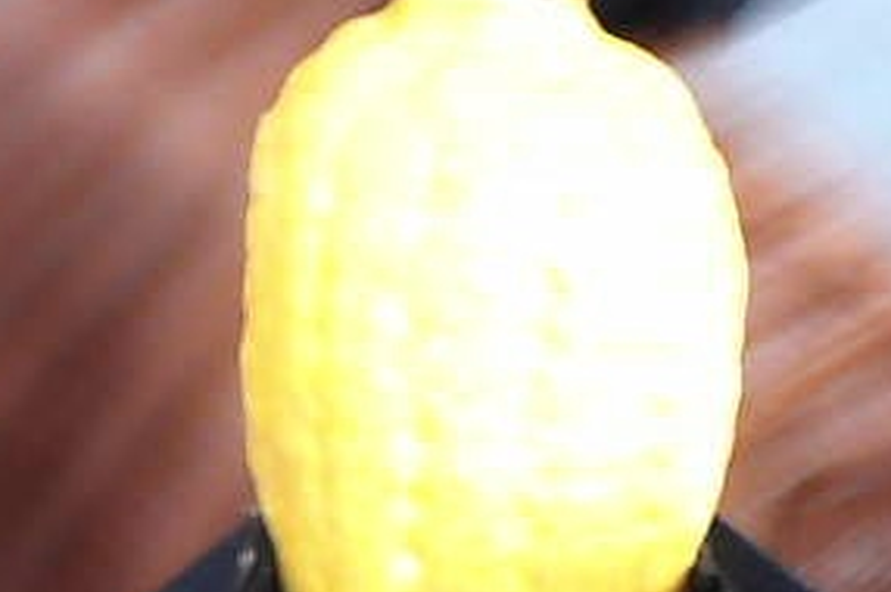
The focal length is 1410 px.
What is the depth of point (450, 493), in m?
0.11
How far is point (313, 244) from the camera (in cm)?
10.6
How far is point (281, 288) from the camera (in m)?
0.11
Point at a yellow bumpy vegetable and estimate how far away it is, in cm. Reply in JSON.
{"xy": [496, 281], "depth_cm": 10.3}
